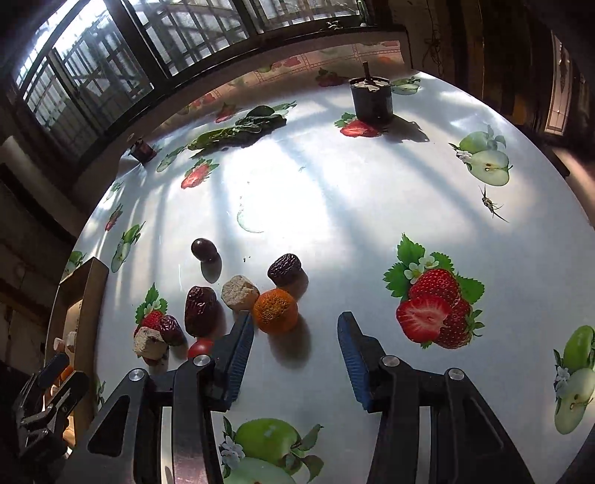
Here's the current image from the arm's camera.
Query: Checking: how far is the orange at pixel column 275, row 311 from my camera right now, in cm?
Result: Roughly 14.6 centimetres.
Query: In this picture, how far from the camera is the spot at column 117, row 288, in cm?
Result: It's about 25.9 centimetres away.
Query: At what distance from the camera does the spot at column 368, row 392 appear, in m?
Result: That's 0.067 metres.
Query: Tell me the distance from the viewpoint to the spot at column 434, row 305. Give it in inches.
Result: About 5.3 inches from the camera.
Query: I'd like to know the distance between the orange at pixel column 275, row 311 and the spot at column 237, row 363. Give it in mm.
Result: About 62 millimetres, straight-line.
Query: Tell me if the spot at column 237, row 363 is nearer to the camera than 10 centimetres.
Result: Yes.
